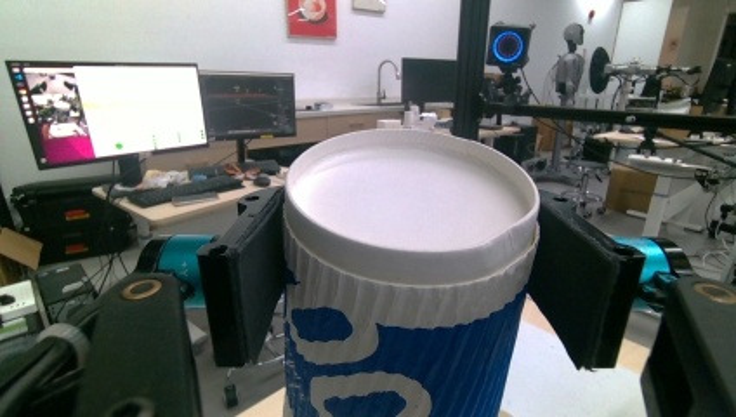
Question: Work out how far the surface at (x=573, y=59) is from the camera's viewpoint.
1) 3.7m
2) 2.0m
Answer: 1) 3.7m

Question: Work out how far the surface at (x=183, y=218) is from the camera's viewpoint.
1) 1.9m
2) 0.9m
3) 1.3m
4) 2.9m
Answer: 3) 1.3m

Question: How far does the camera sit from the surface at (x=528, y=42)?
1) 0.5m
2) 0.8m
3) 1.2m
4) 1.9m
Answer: 3) 1.2m

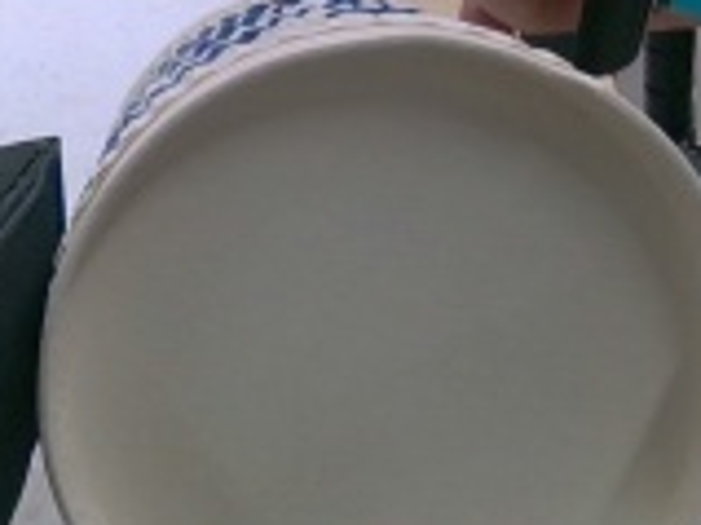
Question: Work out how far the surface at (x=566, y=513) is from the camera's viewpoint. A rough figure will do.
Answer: 0.1m

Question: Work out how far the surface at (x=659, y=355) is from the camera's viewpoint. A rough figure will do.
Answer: 0.1m

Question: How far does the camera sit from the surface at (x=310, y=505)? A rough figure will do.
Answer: 0.1m

